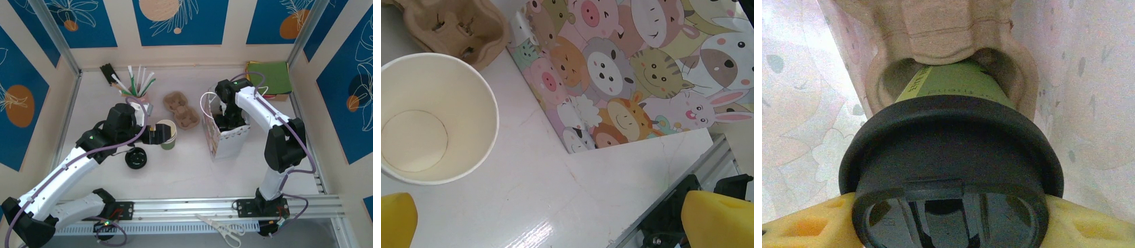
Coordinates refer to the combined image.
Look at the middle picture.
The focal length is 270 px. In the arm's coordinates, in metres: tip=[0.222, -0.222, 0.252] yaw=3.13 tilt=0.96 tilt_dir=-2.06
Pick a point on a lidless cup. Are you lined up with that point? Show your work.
Lidless cup: pixel (429, 117)
Where the gripper would land, going straight down: (425, 208)
Error right in the picture ≈ -0.016 m
Error up in the picture ≈ 0.086 m
Picture right, in the arm's axes = (cos(yaw), sin(yaw)) = (cos(3.13), sin(3.13)) = (-1.000, 0.012)
Picture up, in the arm's axes = (-sin(yaw), cos(yaw)) = (-0.012, -1.000)
Move = error right · picture right + error up · picture up = -0.016 · (-1.000, 0.012) + 0.086 · (-0.012, -1.000) = (0.015, -0.086) m
Target = tip + move = (0.222, -0.222) + (0.015, -0.086) = (0.237, -0.308) m
Distance to move = √(0.015² + (-0.086)²) = 0.087 m
Lined up (within 0.02 m)? 0.087 ≥ 0.02, so no
